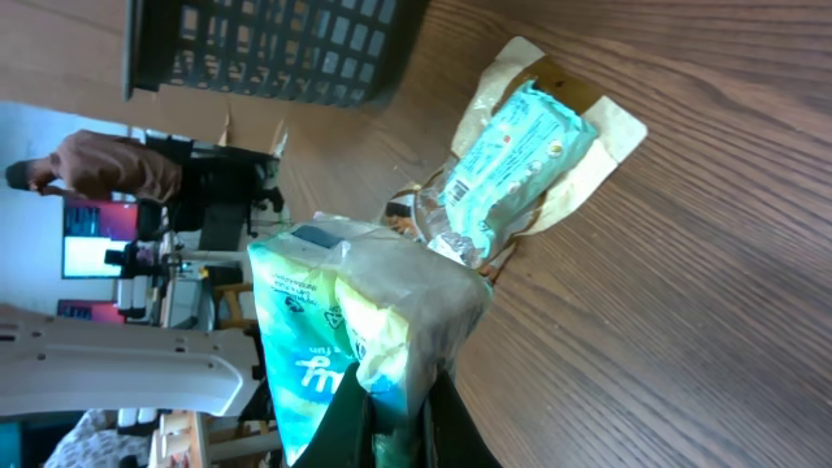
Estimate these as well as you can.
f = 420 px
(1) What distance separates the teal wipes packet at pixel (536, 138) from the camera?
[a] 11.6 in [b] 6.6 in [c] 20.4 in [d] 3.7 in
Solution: a
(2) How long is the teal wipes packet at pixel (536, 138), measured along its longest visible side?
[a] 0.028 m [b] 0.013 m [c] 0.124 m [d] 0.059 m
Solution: c
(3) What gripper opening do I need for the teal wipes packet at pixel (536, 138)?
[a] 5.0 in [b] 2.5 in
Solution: b
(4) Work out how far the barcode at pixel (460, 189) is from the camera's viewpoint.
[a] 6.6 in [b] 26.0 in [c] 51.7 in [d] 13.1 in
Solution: d
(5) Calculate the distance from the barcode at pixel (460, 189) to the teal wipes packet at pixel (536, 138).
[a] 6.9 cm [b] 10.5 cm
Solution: a
